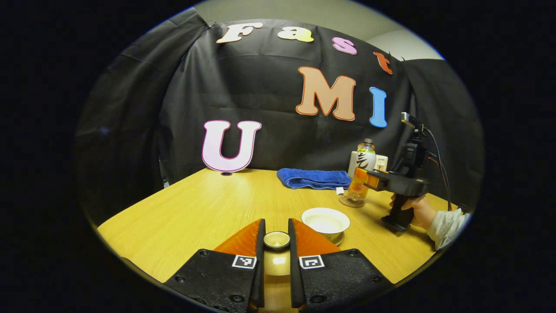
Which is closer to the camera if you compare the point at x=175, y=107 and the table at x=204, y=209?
table at x=204, y=209
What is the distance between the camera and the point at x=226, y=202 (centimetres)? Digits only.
32.8
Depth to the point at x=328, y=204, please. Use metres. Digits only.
0.363
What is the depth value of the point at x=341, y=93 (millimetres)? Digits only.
628
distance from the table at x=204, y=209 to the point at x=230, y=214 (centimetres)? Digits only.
6.6
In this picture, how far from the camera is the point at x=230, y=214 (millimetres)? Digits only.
273
